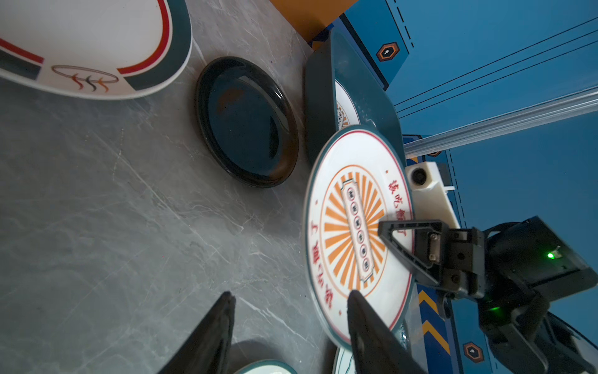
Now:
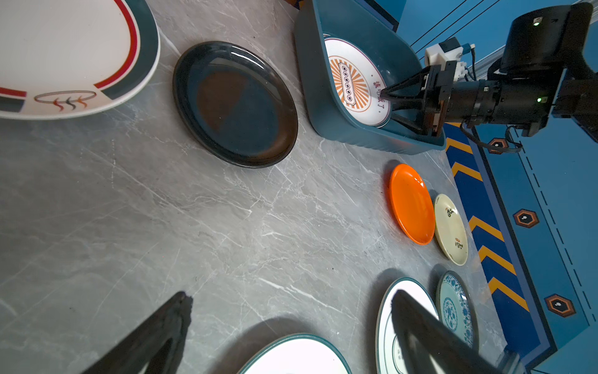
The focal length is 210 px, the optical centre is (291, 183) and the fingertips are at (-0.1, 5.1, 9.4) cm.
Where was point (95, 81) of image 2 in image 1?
[119, 66]
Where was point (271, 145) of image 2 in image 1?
[272, 168]
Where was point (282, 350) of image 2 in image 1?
out of view
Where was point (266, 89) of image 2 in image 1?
[276, 115]
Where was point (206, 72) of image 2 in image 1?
[230, 85]
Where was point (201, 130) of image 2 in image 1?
[213, 138]
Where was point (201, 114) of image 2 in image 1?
[216, 123]
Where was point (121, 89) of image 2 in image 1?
[145, 82]
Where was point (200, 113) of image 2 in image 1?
[215, 122]
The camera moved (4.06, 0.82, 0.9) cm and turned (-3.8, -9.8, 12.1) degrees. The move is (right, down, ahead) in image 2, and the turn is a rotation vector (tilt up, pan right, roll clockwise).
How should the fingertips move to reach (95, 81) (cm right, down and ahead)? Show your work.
In image 1: (119, 66)
Lens distortion: small
With the camera's turn undone = (119, 66) rotated by (3.8, 9.8, -12.1) degrees = (149, 95)
Shift in x = 149 − 95 = 54 px
Pixels from centre = 149 − 291 = -142 px
Depth = (focal length × move right − pixels from centre × move ahead) ÷ shift = (210 × 4.06 − (-142) × 0.9) ÷ 54 = (852.6 − (-127.8)) ÷ 54 = 980.4 ÷ 54 = 18.2 cm
Right of the camera ≈ -17.0 cm
Down from the camera ≈ -8.3 cm
From the fingertips = (right, down, depth) − fingertips = (-17.0, -8.3, 18.2) − (-0.1, 5.1, 9.4) = (-16.9, -13.4, 8.8) cm
Between the fingers? no
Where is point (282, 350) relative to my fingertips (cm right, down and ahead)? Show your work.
In image 1: out of view, so can't triangulate
Estimated depth ≈ 19.8 cm
Right of the camera ≈ -0.9 cm
Down from the camera ≈ 14.8 cm
From the fingertips = (right, down, depth) − fingertips = (-0.9, 14.8, 19.8) − (-0.1, 5.1, 9.4) = (-0.8, 9.7, 10.4) cm
Between the fingers? no
